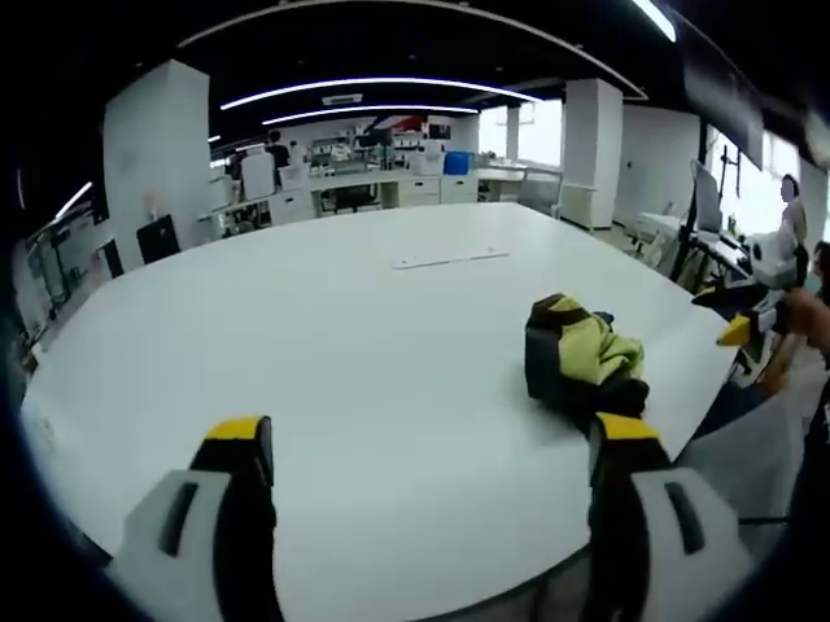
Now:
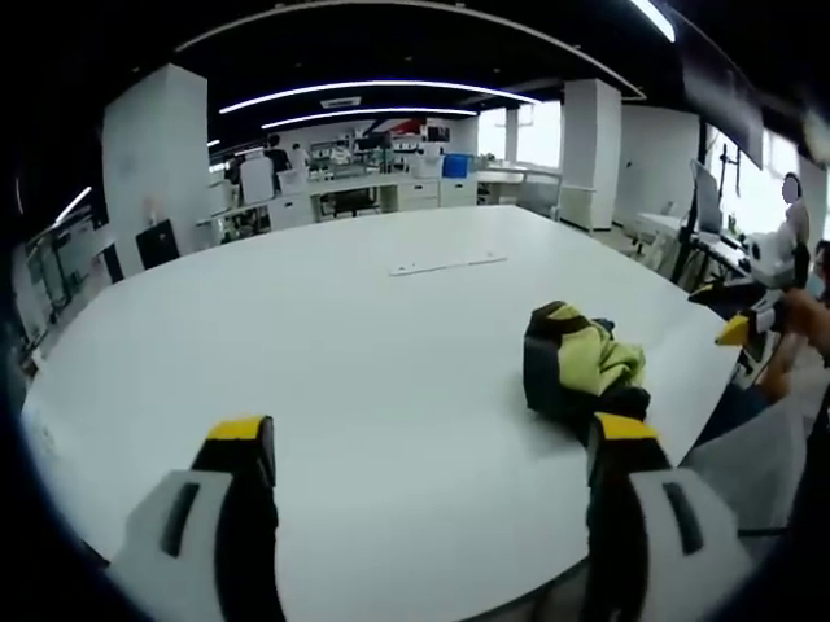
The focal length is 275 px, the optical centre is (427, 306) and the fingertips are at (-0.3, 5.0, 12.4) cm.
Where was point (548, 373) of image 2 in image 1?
[549, 363]
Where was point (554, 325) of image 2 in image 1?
[555, 317]
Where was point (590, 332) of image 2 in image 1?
[590, 323]
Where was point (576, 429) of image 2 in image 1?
[577, 420]
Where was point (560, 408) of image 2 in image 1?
[562, 397]
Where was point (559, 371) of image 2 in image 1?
[560, 361]
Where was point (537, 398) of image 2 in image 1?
[539, 387]
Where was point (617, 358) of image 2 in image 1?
[617, 349]
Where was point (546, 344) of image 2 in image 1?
[547, 334]
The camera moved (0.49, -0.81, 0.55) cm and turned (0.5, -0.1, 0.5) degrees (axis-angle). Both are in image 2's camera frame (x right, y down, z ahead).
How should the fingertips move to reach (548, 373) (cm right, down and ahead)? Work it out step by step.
Same point in image 1: (549, 363)
Lens distortion: small
Corrected for the turn = (549, 363) rotated by (-0.5, 0.1, -0.5) degrees = (550, 364)
Parallax in y = 364 − 373 = -9 px, too small to triangulate
Estimated depth ≈ 26.2 cm
Right of the camera ≈ 12.7 cm
Down from the camera ≈ 7.1 cm
From the fingertips = (right, down, depth) − fingertips = (12.7, 7.1, 26.2) − (-0.3, 5.0, 12.4) = (13.0, 2.1, 13.8) cm
If I closed now, would that point be between the fingertips? no
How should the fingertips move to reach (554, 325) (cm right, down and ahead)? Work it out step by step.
Same point in image 1: (555, 317)
Lens distortion: small
Corrected for the turn = (555, 317) rotated by (-0.5, 0.1, -0.5) degrees = (556, 318)
Parallax in y = 318 − 325 = -7 px, too small to triangulate
Estimated depth ≈ 30.4 cm
Right of the camera ≈ 15.2 cm
Down from the camera ≈ 2.4 cm
From the fingertips = (right, down, depth) − fingertips = (15.2, 2.4, 30.4) − (-0.3, 5.0, 12.4) = (15.5, -2.6, 18.0) cm
If I closed now, would that point be between the fingertips? no
